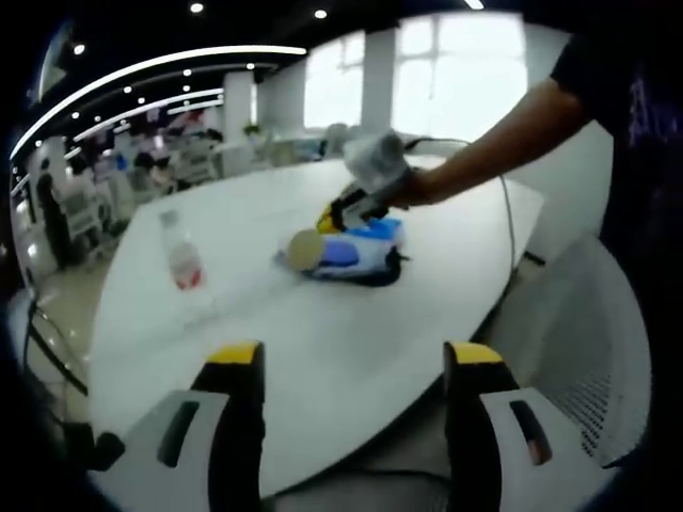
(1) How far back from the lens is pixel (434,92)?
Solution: Roughly 208.8 cm.
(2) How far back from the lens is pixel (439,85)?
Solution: Roughly 200.6 cm.
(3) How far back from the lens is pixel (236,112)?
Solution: Roughly 423.4 cm.
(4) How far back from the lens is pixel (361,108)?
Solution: Roughly 297.7 cm.
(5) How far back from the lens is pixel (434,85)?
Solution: Roughly 204.0 cm.
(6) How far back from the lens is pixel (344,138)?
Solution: Roughly 226.6 cm.
